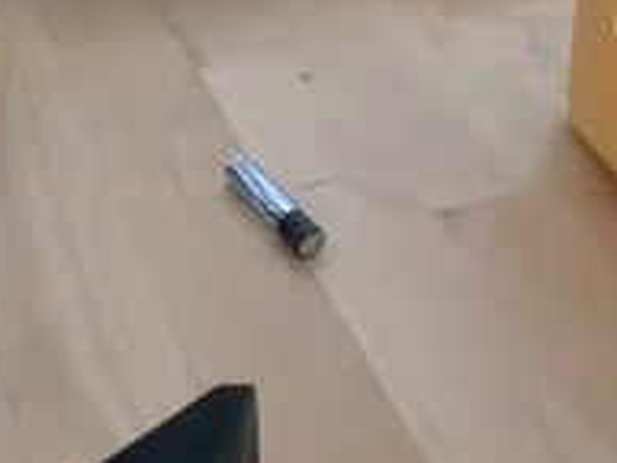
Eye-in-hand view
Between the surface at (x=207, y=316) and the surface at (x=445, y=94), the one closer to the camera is the surface at (x=207, y=316).
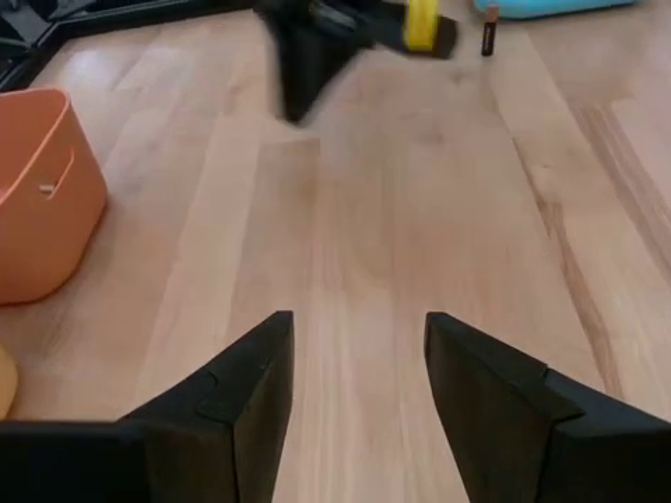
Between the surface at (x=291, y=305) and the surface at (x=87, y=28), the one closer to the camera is the surface at (x=291, y=305).
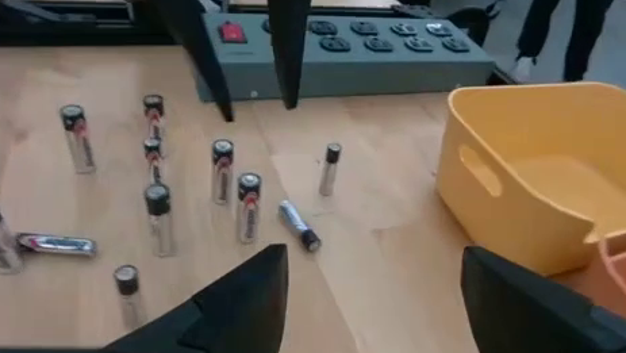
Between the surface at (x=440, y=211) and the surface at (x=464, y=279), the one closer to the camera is the surface at (x=464, y=279).
